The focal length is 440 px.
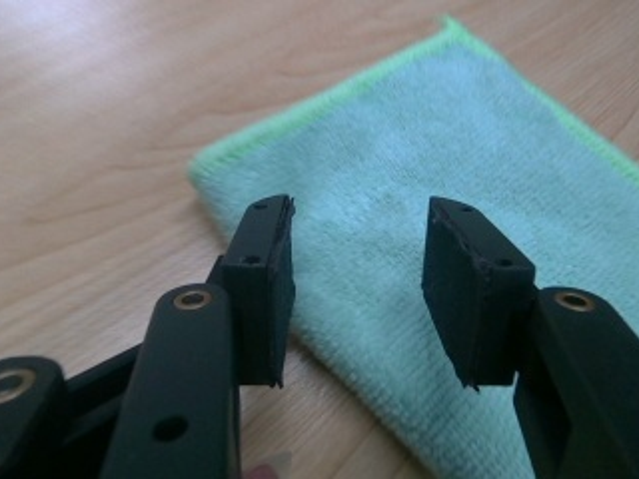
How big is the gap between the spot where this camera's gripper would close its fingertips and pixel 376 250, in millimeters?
3

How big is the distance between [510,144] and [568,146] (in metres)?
0.024

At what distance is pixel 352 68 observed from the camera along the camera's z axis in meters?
0.163

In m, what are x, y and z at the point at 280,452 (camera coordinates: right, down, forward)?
(-0.009, 0.051, 0.104)

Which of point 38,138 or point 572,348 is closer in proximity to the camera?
point 572,348

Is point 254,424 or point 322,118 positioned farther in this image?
point 322,118

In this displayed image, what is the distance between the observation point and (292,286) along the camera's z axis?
0.324 feet

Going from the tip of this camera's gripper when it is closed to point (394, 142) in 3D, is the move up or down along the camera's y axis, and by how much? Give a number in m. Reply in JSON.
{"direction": "up", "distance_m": 0.033}

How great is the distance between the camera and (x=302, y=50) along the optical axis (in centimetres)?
16.4

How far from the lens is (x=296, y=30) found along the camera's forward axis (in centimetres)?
16.9

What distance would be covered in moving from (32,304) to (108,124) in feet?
0.197

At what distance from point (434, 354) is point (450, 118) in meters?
0.086

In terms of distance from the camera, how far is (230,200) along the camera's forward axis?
115 mm

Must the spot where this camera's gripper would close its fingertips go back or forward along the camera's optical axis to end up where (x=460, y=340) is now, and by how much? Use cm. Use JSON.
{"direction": "back", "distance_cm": 2.8}

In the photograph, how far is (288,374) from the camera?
0.111 metres

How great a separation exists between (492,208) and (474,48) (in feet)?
0.262

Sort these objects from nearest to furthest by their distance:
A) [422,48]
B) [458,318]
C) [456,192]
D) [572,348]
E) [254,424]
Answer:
1. [572,348]
2. [458,318]
3. [254,424]
4. [456,192]
5. [422,48]

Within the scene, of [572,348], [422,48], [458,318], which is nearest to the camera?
[572,348]

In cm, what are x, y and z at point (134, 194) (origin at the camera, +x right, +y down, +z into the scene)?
(-5.5, -1.3, 13.0)

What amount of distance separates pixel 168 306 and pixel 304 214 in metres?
0.053

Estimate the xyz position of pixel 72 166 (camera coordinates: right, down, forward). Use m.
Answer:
(-0.074, -0.022, 0.132)

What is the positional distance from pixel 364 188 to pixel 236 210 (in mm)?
37

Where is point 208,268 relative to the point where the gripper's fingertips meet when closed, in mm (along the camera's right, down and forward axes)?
(-44, 6, 11)

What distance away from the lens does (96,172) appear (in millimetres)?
132

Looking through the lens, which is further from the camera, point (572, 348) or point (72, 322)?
point (72, 322)

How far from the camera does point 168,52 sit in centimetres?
15.6

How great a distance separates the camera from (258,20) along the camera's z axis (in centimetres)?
16.9
